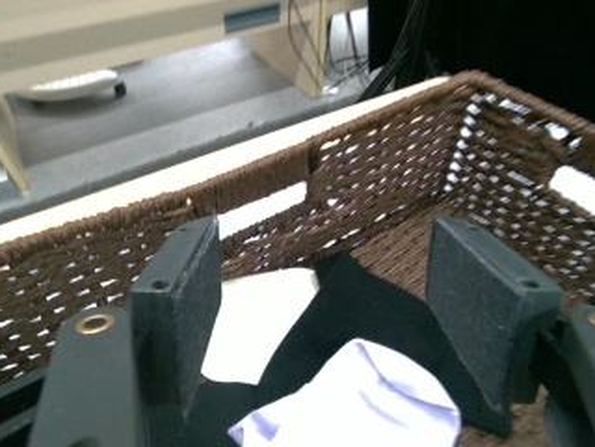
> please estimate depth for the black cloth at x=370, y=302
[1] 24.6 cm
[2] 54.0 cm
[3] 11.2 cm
1
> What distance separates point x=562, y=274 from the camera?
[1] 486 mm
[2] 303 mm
2
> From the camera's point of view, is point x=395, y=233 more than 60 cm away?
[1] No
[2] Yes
1
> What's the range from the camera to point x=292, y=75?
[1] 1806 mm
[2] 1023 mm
1
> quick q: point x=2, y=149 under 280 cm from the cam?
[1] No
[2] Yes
2
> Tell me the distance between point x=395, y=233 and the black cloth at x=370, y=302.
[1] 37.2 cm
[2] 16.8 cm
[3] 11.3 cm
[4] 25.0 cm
3
